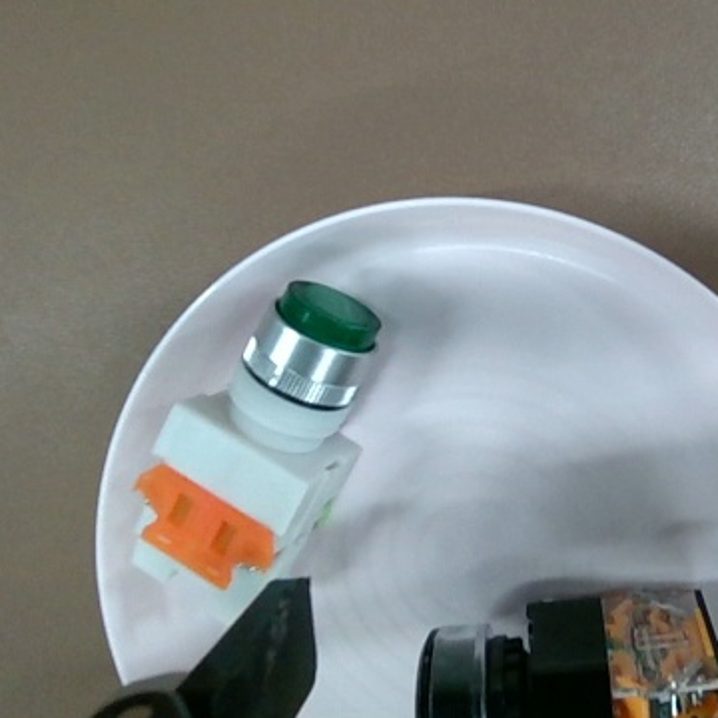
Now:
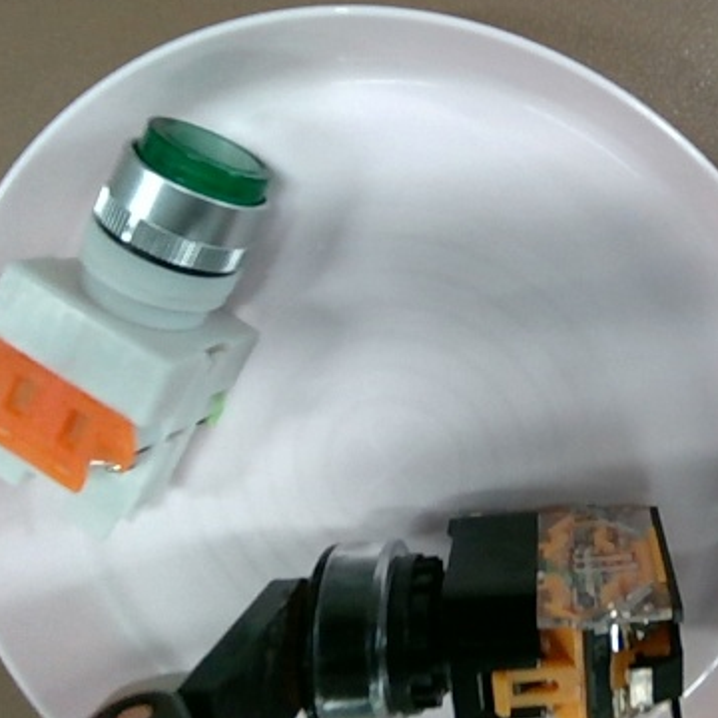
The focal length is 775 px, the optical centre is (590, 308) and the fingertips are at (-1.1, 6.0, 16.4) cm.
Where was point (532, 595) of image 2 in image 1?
[604, 670]
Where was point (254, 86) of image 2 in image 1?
[365, 251]
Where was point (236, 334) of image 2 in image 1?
[346, 451]
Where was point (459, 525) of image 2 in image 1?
[536, 610]
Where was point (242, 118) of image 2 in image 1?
[354, 274]
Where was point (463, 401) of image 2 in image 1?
[533, 499]
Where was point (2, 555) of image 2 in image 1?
[144, 641]
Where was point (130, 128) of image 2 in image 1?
[270, 288]
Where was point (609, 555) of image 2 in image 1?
[664, 633]
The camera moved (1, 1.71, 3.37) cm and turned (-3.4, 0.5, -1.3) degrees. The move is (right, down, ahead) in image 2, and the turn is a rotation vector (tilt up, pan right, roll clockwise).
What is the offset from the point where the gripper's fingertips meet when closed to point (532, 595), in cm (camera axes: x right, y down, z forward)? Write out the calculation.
In image 1: (604, 670)
Lens distortion: small
Without the rotation = (604, 670) rotated by (3.4, -0.5, 1.3) degrees = (589, 616)
Disparity in x = 589 - 532 = 57 px
Pixels from centre = 589 - 590 = -1 px
Depth = (focal length × move right - pixels from centre × move ahead) / disparity = (775 × 1 - (-1) × 3.37) / 57 = (775 - (-3.37)) / 57 = 778.37 / 57 = 13.7 cm
Right of the camera = (x - centre x) × depth / focal length = (532 - 590) × 13.7 / 775 = -1.0 cm
Down from the camera = (y - centre y) × depth / focal length = (595 - 308) × 13.7 / 775 = 5.1 cm
Offset = (right, down, depth) - fingertips = (-1.0, 5.1, 13.7) - (-1.1, 6.0, 16.4) = (0.1, -0.9, -2.7) cm
Would the fingertips close on that exact spot? maybe
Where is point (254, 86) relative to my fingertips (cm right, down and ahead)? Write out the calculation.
In image 1: (365, 251)
Lens distortion: small
Without the rotation = (365, 251) rotated by (3.4, -0.5, 1.3) degrees = (358, 199)
Disparity in y = 199 - 86 = 113 px
Pixels from centre = 199 - 308 = -109 px
Depth = (focal length × move down - pixels from centre × move ahead) / disparity = (775 × 1.71 - (-109) × 3.37) / 113 = (1325.25 - (-367.33)) / 113 = 1692.58 / 113 = 15.0 cm
Right of the camera = (x - centre x) × depth / focal length = (254 - 590) × 15.0 / 775 = -6.5 cm
Down from the camera = (y - centre y) × depth / focal length = (86 - 308) × 15.0 / 775 = -4.3 cm
Offset = (right, down, depth) - fingertips = (-6.5, -4.3, 15.0) - (-1.1, 6.0, 16.4) = (-5.4, -10.3, -1.4) cm
Would the fingertips close on that exact spot? no
